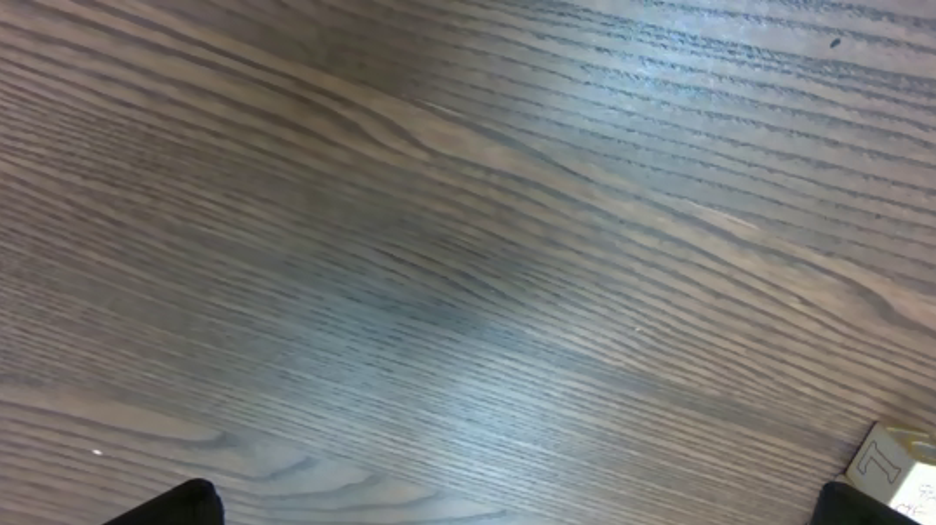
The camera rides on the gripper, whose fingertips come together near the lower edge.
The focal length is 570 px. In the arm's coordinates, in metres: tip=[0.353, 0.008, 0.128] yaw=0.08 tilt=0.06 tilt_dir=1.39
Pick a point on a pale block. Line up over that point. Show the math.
Pale block: pixel (909, 471)
Going straight down, the gripper lands at: (500, 265)
Offset right in the picture ≈ 0.167 m
Offset up in the picture ≈ -0.079 m
Picture right, in the arm's axes = (cos(yaw), sin(yaw)) = (cos(0.08), sin(0.08)) = (0.997, 0.080)
Picture up, in the arm's axes = (-sin(yaw), cos(yaw)) = (-0.080, 0.997)
Move = offset right × picture right + offset up × picture up = 0.167 × (0.997, 0.080) + (-0.079) × (-0.080, 0.997) = (0.173, -0.065) m
Target = tip + move = (0.353, 0.008) + (0.173, -0.065) = (0.526, -0.057) m
Length of the move = √(0.173² + (-0.065)²) = 0.185 m
Lined up to begin with (within 0.02 m)? 0.185 ≥ 0.02, so no
